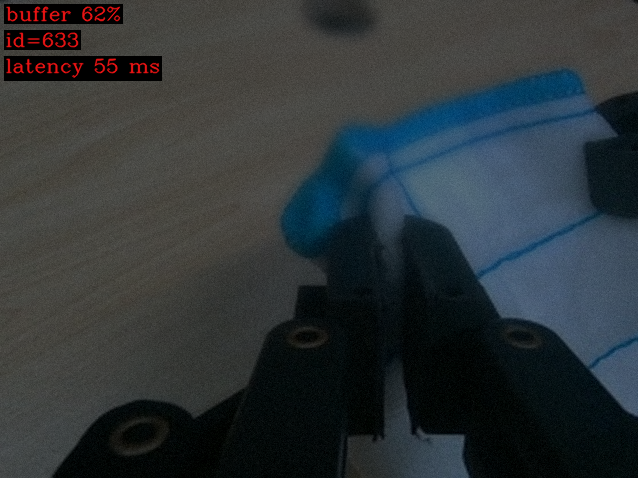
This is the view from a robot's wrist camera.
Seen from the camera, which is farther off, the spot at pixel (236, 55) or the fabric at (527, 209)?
The spot at pixel (236, 55).
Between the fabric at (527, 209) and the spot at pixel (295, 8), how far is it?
~25.5 cm.
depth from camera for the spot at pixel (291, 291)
~19.8 cm.
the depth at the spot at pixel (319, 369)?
~6.4 cm.
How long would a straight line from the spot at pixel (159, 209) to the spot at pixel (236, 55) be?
~11.5 cm.
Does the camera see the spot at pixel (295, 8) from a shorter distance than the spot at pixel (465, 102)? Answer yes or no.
No.
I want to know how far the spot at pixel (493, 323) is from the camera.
~7.2 cm.
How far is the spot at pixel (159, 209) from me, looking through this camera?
~21.3 cm.
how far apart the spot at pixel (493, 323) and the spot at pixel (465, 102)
~6.1 cm.
